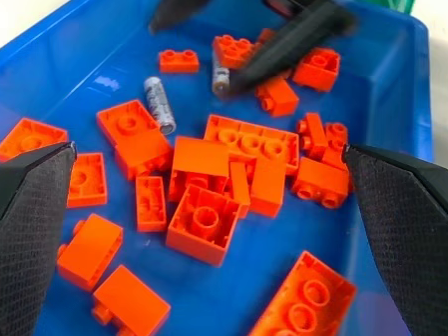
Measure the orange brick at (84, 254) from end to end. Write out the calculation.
Real size ≈ 3.3 cm
Endpoints: (69, 279), (107, 220)
Size in the image = √((107 - 69)² + (279 - 220)²) = 70 px
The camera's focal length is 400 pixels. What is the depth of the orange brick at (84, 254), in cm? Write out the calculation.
Depth = focal length · real size / size in the image = 400 · 3.3 / 70 = 18.9 cm
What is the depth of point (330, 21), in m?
0.193
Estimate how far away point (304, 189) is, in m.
0.231
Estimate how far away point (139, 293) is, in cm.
17.7
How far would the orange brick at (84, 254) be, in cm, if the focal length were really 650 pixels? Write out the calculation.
Depth = focal length · real size / size in the image = 650 · 3.3 / 70 = 30.6 cm
